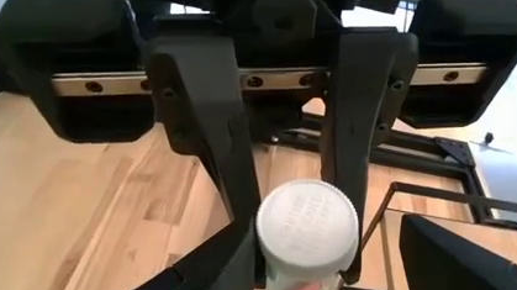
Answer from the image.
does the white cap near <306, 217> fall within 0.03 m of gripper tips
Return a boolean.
true
